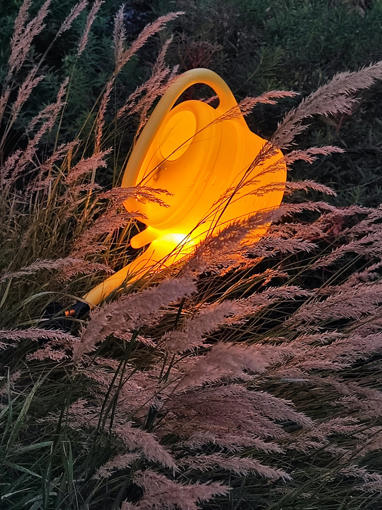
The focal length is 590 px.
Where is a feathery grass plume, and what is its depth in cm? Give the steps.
Location: (125, 58)
Opposite edges: (94, 151), (170, 12)
Size in pixels = √((170 - 94)² + (151 - 12)²) = 158 px
Actual size ≈ 30.1 cm
Distance = focal length × actual size / size in pixels = 590 × 30.1 / 158 = 112.4 cm
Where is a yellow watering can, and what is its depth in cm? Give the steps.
Location: (193, 177)
Opposite edges: (72, 313), (236, 101)
Size in pixels = √((236 - 72)² + (313 - 101)²) = 268 px
Actual size ≈ 50.0 cm
Distance = focal length × actual size / size in pixels = 590 × 50.0 / 268 = 110.1 cm
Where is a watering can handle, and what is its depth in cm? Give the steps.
Location: (167, 107)
Opposite edges: (121, 182), (217, 74)
Size in pixels = √((217 - 121)² + (182 - 74)²) = 144 px
Actual size ≈ 25.9 cm
Distance = focal length × actual size / size in pixels = 590 × 25.9 / 144 = 106.1 cm
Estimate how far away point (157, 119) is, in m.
1.061
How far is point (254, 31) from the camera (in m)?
1.434
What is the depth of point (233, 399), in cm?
79.7
